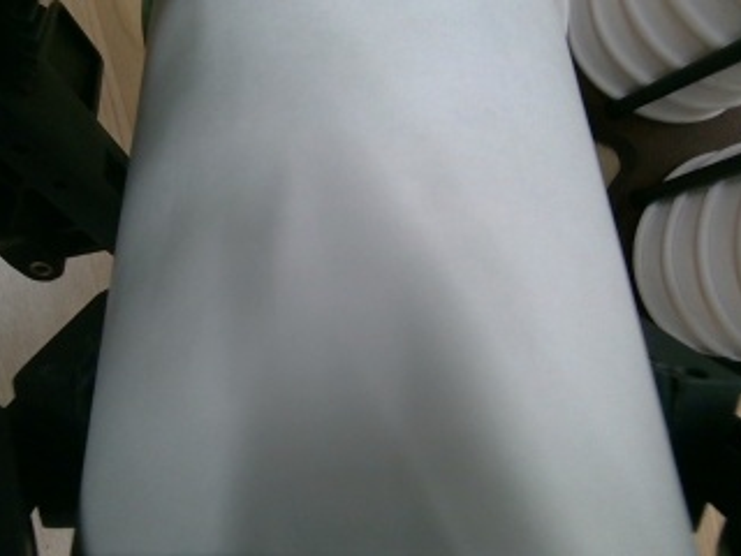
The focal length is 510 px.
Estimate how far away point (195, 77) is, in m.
0.074
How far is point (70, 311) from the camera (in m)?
0.192
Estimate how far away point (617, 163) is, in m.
0.213
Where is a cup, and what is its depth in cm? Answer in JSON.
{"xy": [378, 302], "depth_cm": 5.9}
